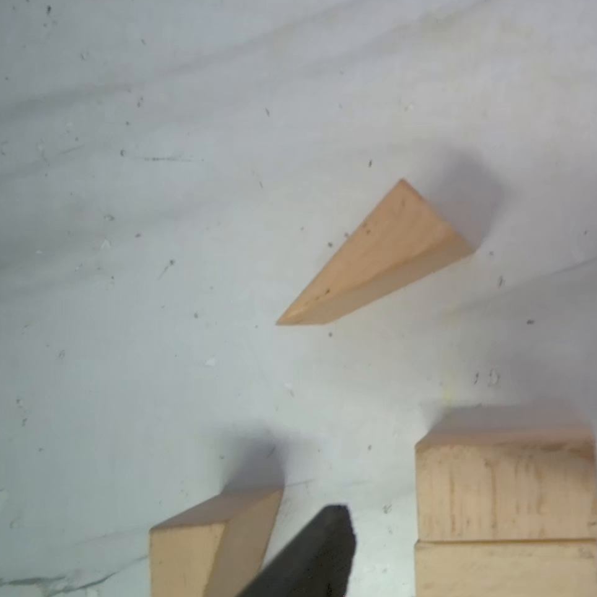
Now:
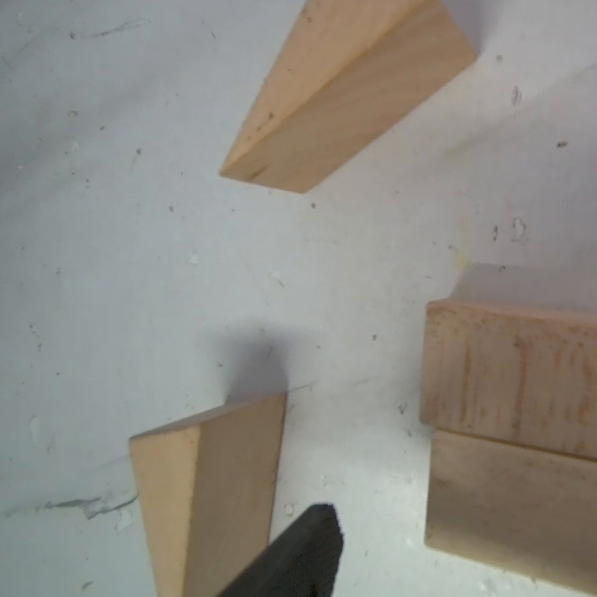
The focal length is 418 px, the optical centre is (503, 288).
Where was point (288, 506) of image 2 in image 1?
hidden
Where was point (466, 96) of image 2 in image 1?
[464, 275]
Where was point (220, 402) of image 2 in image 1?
[217, 491]
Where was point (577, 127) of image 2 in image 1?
[542, 312]
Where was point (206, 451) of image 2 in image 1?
[224, 544]
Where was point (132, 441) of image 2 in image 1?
[153, 531]
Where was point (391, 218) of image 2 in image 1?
[396, 355]
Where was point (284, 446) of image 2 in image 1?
[274, 535]
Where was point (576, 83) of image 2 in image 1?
[544, 282]
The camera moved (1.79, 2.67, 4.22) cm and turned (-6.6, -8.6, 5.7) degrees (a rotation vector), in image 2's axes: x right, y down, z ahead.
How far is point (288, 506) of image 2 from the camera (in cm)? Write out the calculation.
Same point in image 1: hidden, so can't triangulate
Depth by eye ≈ 13.7 cm
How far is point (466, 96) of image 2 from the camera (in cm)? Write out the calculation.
Same point in image 1: (464, 275)
Lens distortion: small, but non-square pixels can throw off triangulation
Depth by eye ≈ 11.5 cm
